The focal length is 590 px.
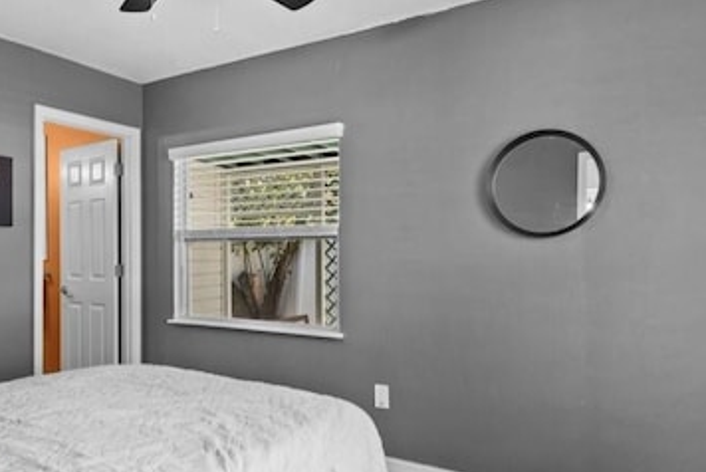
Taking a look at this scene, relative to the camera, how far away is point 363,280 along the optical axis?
11.2ft

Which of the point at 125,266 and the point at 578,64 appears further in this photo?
the point at 125,266

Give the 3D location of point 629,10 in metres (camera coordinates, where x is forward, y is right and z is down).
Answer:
(2.87, 1.19, -0.98)

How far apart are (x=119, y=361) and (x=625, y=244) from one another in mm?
3210

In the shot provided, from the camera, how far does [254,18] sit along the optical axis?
3.19 meters

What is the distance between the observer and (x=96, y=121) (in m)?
3.82

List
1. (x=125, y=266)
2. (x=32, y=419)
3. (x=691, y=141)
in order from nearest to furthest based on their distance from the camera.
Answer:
(x=32, y=419) → (x=691, y=141) → (x=125, y=266)

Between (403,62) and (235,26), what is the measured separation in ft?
3.11

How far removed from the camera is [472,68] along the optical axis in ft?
10.4

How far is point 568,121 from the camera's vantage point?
2.97 metres

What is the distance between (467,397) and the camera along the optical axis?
3129mm

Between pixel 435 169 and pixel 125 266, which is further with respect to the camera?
pixel 125 266

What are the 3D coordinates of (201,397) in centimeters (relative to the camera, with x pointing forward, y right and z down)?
(220, -59, 63)

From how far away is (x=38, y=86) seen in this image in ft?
11.3

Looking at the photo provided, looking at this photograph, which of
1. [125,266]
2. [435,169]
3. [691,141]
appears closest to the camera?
[691,141]

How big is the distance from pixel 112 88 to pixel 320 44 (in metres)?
1.52

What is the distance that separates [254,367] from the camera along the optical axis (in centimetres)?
373

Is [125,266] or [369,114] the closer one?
[369,114]

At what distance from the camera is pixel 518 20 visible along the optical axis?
3.07 m

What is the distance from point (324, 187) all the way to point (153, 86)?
159cm

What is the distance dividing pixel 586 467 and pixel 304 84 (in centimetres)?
252

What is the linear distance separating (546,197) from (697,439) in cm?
120

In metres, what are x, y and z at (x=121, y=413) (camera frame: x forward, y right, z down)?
(1.96, -0.81, 0.62)
